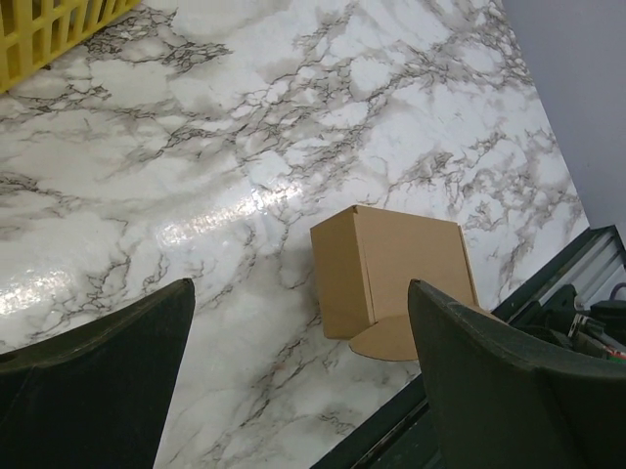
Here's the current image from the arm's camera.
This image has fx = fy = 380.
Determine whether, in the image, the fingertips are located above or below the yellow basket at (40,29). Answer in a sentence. In the image, the fingertips are below the yellow basket at (40,29).
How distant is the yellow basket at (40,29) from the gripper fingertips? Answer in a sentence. The gap between the jaw tips and the yellow basket at (40,29) is about 23.4 cm.
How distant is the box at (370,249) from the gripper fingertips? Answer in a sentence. The gap between the jaw tips and the box at (370,249) is about 14.7 cm.
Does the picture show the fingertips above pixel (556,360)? Yes.
